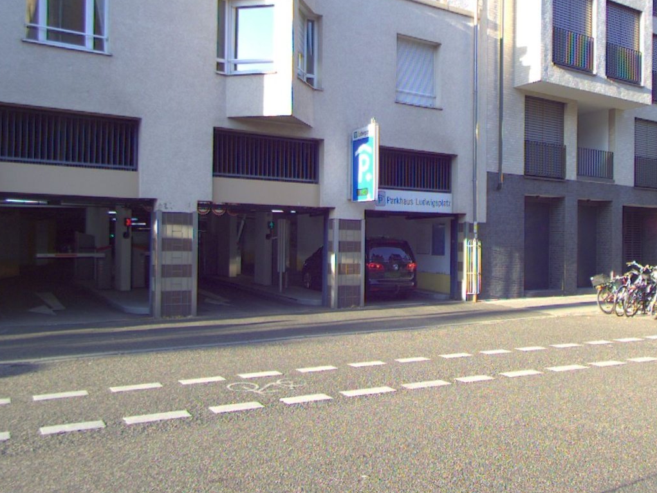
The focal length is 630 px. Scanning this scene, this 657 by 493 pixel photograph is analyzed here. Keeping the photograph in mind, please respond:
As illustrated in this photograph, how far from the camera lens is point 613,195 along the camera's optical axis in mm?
19676

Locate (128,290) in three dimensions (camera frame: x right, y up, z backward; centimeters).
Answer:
(-487, -104, -1615)

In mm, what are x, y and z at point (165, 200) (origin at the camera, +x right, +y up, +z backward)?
(-3190, 887, -12916)

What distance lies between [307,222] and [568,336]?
14921 mm

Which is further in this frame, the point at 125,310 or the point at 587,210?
the point at 587,210

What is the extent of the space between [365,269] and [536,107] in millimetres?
7175

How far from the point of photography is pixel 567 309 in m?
14.2

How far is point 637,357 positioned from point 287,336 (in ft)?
17.4

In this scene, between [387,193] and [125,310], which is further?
[387,193]

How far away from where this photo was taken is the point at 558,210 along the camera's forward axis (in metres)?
18.6

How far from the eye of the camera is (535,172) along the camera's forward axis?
1808 cm

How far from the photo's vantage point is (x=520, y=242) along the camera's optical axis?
732 inches

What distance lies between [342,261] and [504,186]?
561 cm

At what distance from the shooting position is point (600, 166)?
19853 mm

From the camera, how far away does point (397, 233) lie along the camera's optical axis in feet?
64.4

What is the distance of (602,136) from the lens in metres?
19.8

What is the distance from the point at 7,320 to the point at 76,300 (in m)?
3.29

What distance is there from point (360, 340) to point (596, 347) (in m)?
3.54

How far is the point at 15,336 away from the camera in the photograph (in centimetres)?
1033

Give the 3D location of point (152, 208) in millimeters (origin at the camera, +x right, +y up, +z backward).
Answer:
(-3411, 729, -12785)

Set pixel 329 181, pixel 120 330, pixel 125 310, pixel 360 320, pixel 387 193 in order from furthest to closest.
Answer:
pixel 387 193, pixel 329 181, pixel 125 310, pixel 360 320, pixel 120 330

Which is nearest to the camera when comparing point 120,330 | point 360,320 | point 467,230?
point 120,330

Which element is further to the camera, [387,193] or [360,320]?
[387,193]
